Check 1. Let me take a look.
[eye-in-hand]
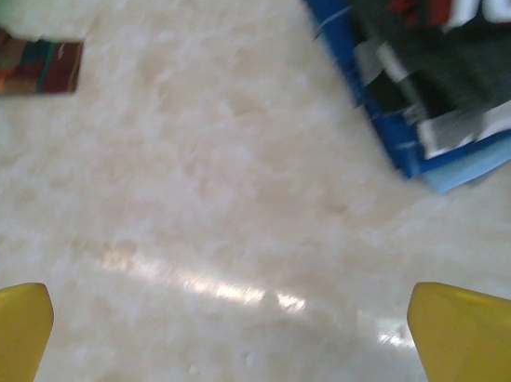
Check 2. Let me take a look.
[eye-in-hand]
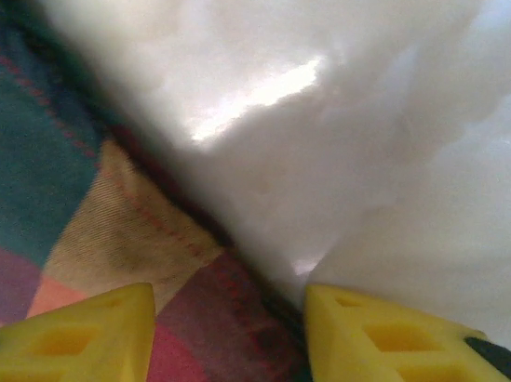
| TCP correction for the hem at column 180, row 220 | Left 1.3 centimeters, up 1.7 centimeters. |
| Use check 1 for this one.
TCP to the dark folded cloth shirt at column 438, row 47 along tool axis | 16.8 centimeters. |
